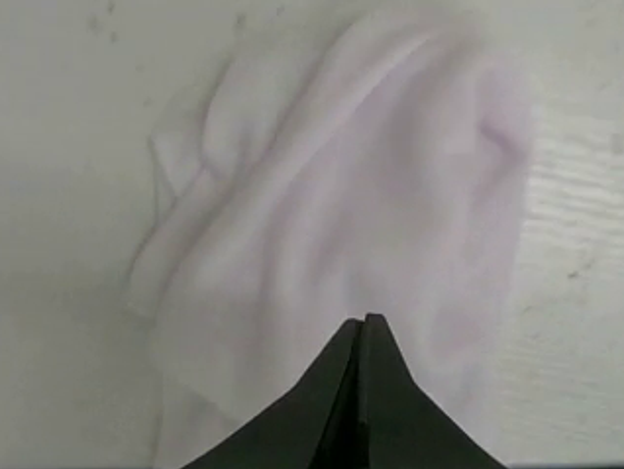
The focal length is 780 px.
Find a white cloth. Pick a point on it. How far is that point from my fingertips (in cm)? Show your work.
Where the fingertips would meet: at (364, 335), depth ~ 14.9 cm
White cloth: at (344, 179), depth ~ 24.5 cm
Ahead = object depth - fingertip depth = 24.5 - 14.9 = 9.6 cm
Right of the fingertips ~ -0.9 cm
Down from the fingertips ~ -3.7 cm
Total distance = sqrt(ahead**2 + right**2 + down**2) = sqrt(9.6**2 + (-0.9)**2 + (-3.7)**2) = 10.3 cm
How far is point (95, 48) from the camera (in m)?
0.238
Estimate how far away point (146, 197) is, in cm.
24.1
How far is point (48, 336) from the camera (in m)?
0.239
